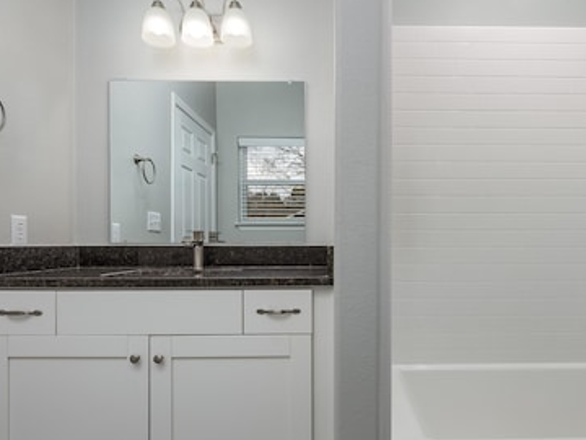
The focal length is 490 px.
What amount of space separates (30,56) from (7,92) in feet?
0.72

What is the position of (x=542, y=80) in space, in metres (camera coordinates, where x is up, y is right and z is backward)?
(0.57, 1.03, -1.95)

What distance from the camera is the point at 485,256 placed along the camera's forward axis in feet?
6.35

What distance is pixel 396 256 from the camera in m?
1.96

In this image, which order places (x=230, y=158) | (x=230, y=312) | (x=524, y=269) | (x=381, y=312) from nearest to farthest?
(x=381, y=312), (x=230, y=312), (x=524, y=269), (x=230, y=158)

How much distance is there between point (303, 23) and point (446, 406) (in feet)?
5.68

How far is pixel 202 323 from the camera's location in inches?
63.7

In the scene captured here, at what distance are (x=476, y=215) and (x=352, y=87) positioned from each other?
40.6 inches

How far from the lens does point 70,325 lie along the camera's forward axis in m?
1.65

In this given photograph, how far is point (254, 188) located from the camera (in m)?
2.25

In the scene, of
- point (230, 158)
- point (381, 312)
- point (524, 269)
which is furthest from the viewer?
point (230, 158)

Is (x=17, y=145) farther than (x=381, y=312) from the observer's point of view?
Yes

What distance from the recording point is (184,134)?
2290 mm

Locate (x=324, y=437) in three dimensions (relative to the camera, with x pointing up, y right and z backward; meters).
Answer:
(-0.71, 0.11, -1.55)

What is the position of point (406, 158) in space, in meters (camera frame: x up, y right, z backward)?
(0.25, 0.46, -1.98)

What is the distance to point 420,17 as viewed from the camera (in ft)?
6.62

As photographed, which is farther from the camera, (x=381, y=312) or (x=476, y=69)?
(x=476, y=69)

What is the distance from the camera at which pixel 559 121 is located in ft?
6.36

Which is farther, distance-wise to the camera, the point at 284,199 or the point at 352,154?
the point at 284,199

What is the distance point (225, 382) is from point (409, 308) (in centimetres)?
80

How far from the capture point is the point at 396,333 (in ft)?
6.37

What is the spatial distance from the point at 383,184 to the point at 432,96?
3.23 feet

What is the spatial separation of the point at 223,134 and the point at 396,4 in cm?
91
